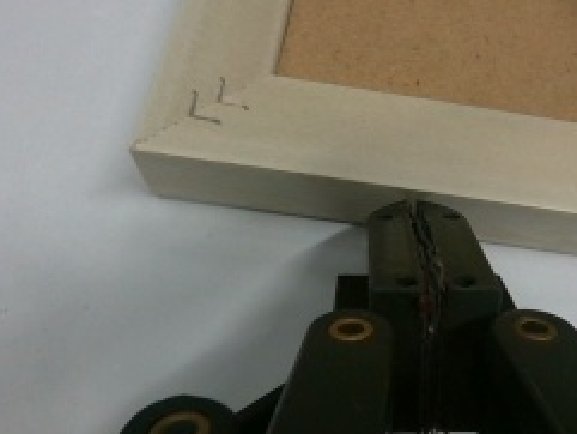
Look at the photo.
Query: Find the distance between the spot at [171, 171] and the camera.
Result: Roughly 122 mm.
Query: Tell me the distance from the camera to the spot at [22, 137].
Result: Close to 130 mm.
Query: Depth reading at the spot at [32, 125]?
Result: Around 131 mm.
Query: Please determine how far apart the spot at [223, 380] and the spot at [195, 317] are.
Result: Somewhere around 14 mm.
